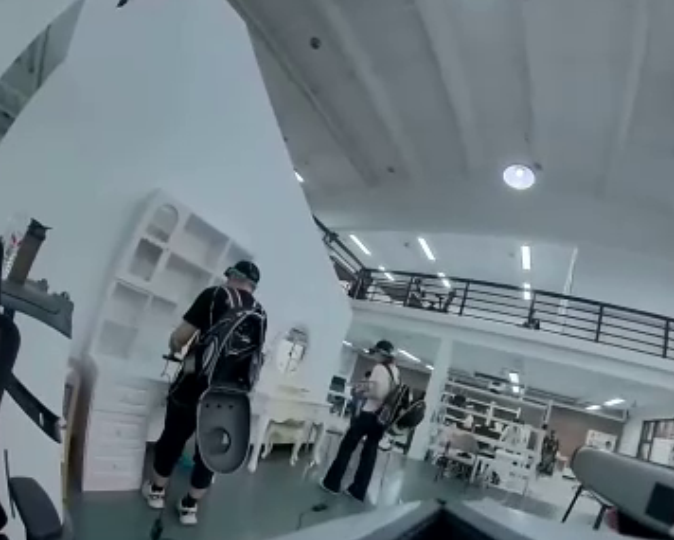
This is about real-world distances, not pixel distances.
How distant is pixel (x=671, y=182) from pixel (x=498, y=292)?
Answer: 4.01m.
Find the depth of pixel (x=493, y=311).
Answer: 4.72m.
Guess how far pixel (x=671, y=182) is from the lens.
Answer: 3.02m.
does pixel (x=273, y=328) exceed 1.3m in distance from the camera
Reply YES or NO.
Answer: YES.
what is distance of pixel (x=618, y=353) to the camera
Answer: 2.92m.
Find the depth of pixel (x=665, y=220).
Answer: 3.37m.
